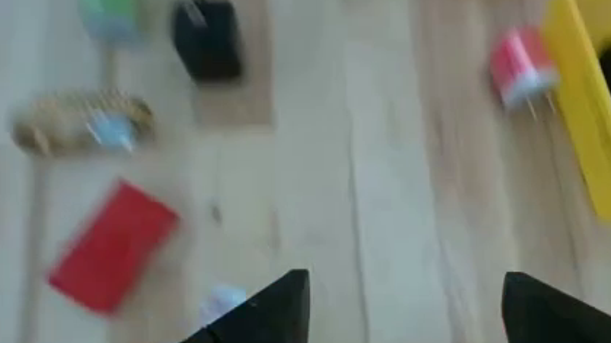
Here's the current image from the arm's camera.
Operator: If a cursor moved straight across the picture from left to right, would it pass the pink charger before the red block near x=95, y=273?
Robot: No.
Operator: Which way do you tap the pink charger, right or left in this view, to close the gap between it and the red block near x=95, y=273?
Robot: Left.
